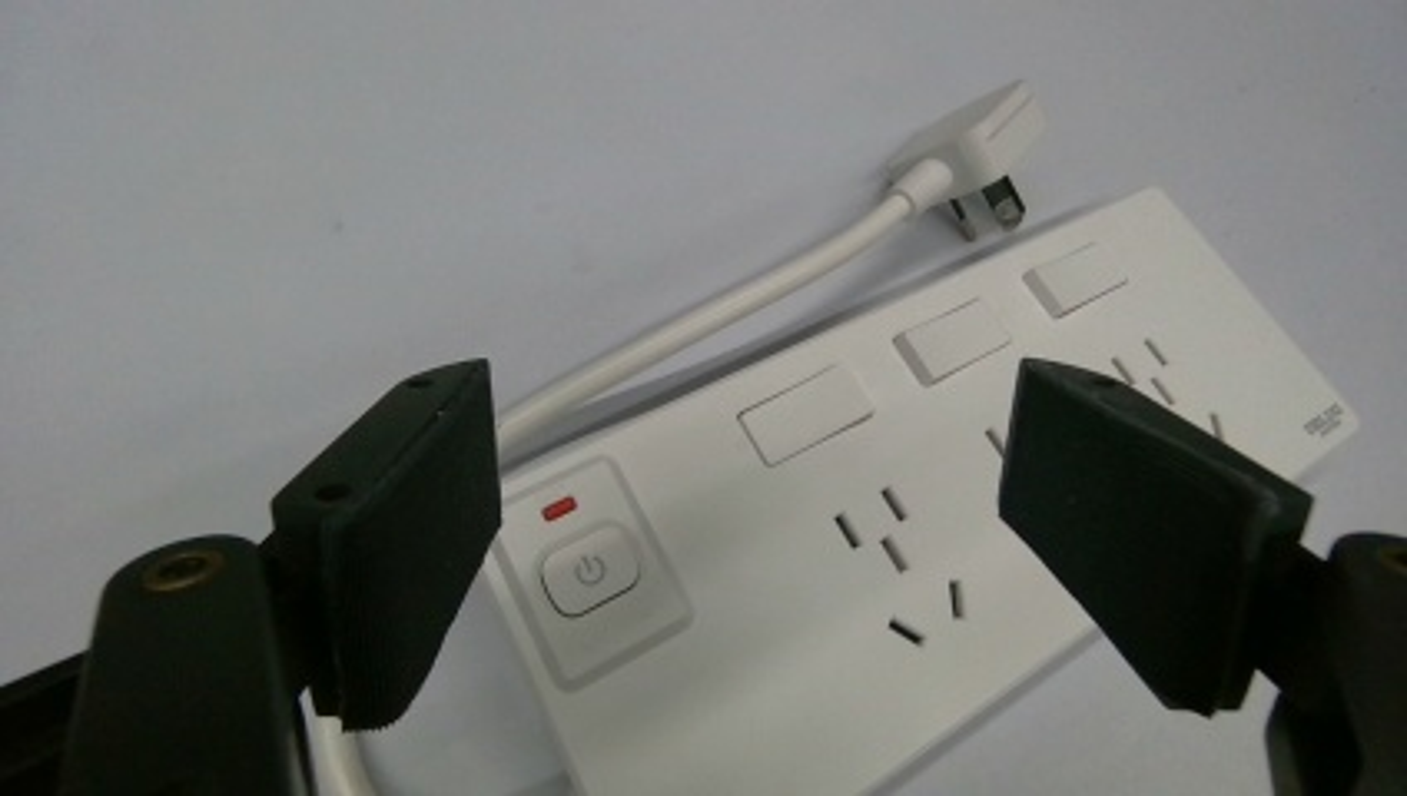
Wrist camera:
If you slide a sheet of paper down over the printed photo from its top edge, which of the main power button at [592, 565] or the plug at [980, 140] gets hidden first? Answer: The plug
Facing the camera, which way do I nudge the main power button at [592, 565] so it gets nearer the plug at [980, 140], my right or left? Answer: Left
For a narrow frame that holds only half the photo, right or left, which half should go in so the plug at [980, 140] is excluded? Answer: Left
